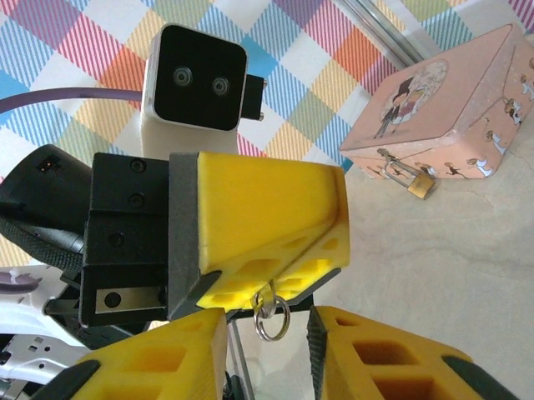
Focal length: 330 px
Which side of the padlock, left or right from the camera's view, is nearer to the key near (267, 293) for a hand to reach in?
left
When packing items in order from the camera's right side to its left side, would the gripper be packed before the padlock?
no
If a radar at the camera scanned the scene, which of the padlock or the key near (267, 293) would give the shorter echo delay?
the key
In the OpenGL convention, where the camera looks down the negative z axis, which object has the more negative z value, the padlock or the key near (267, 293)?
the padlock
